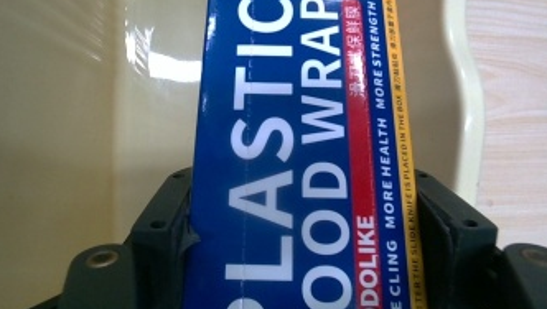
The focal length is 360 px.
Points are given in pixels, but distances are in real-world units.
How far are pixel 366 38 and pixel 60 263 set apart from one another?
6.22 inches

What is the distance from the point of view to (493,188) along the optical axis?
1.027 ft

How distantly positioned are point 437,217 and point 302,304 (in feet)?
0.116

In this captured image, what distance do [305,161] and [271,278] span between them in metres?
0.029

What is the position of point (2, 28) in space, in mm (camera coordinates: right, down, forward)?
(-86, -40, 111)

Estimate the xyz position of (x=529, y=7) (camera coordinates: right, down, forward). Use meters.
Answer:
(0.209, -0.120, 0.303)

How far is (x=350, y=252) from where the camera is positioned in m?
0.081

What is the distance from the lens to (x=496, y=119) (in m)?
0.307

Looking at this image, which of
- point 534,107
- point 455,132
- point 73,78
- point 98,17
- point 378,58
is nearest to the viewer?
point 378,58

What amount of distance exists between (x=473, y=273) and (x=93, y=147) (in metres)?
0.191

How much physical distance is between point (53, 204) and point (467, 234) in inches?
6.07

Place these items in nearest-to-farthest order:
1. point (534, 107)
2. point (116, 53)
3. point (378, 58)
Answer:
point (378, 58) → point (116, 53) → point (534, 107)

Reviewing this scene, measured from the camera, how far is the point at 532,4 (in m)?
0.303

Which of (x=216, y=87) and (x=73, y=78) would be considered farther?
(x=73, y=78)

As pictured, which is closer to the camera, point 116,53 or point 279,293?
point 279,293

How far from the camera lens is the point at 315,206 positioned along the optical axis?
85 millimetres

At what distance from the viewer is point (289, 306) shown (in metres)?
0.077

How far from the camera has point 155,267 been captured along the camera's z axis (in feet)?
0.236

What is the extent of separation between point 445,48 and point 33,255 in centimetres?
17.2

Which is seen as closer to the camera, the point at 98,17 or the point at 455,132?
the point at 455,132

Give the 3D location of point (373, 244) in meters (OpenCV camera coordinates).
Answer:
(0.023, 0.021, 0.082)

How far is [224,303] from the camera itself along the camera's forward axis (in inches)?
3.03

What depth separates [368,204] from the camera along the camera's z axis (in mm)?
85
